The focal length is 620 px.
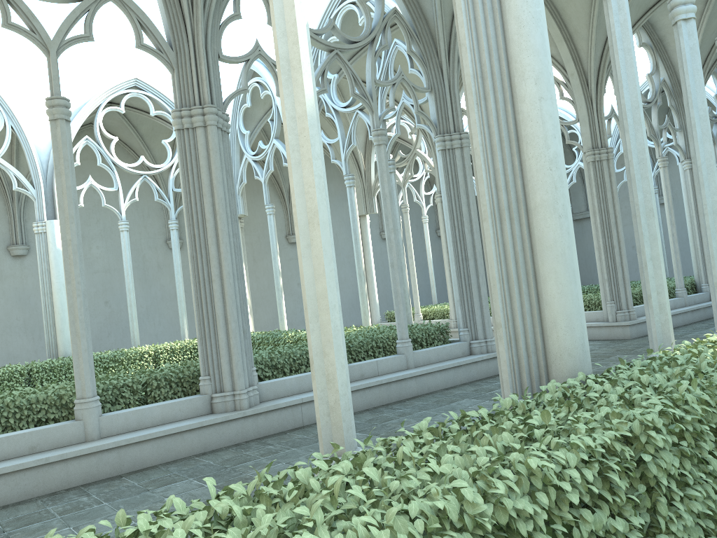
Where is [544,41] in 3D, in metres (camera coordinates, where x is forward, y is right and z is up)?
(3.90, 1.17, 1.43)

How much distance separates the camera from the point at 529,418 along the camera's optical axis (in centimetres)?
290

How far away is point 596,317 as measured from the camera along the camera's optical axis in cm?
1373

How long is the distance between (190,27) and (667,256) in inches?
895

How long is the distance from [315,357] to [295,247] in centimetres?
2060

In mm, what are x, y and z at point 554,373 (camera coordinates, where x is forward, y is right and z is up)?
(3828, 1211, -641)

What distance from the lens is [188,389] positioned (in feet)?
25.3

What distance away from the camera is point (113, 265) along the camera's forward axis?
759 inches

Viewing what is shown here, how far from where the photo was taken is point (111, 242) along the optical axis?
19.3 m

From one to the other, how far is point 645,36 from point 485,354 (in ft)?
33.9

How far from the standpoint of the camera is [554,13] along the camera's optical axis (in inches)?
510

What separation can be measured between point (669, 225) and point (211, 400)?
1253 centimetres

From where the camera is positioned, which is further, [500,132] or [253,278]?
[253,278]

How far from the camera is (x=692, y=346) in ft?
14.1

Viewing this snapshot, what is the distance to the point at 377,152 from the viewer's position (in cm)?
957

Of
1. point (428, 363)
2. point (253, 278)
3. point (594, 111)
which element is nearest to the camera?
point (428, 363)

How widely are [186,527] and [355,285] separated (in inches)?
912

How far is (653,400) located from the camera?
9.34 feet

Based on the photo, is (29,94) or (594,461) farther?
(29,94)

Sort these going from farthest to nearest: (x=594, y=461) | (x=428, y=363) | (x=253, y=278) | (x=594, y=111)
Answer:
(x=253, y=278), (x=594, y=111), (x=428, y=363), (x=594, y=461)

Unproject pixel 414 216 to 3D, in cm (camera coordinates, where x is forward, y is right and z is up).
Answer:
(2746, 249, 234)

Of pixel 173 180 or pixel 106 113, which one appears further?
pixel 106 113

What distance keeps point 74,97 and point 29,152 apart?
3.23 meters
